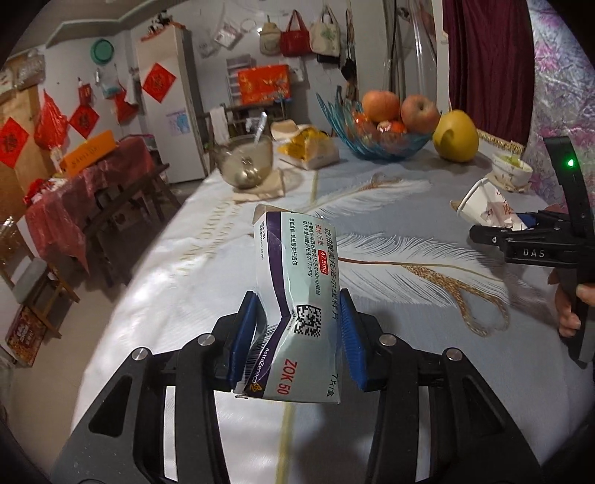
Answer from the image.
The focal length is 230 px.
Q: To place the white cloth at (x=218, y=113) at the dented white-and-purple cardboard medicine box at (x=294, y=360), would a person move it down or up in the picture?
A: down
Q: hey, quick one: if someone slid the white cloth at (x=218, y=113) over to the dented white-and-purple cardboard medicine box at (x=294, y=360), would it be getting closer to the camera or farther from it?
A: closer
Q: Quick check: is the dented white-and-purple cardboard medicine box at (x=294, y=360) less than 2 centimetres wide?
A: no
